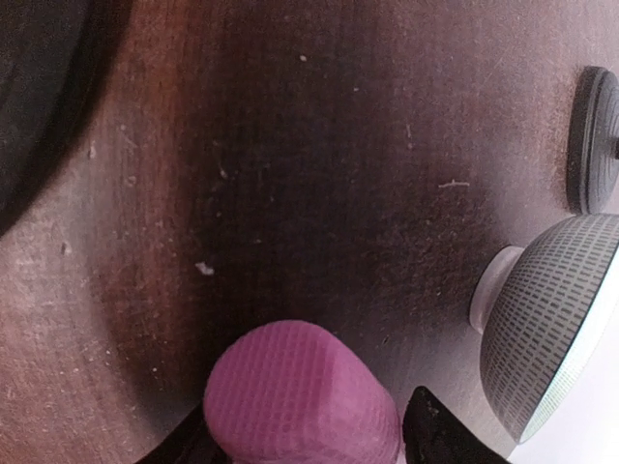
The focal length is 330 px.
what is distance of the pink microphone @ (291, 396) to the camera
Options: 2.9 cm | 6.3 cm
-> 6.3 cm
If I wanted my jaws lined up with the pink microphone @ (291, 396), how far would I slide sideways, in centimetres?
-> left 0.6 cm
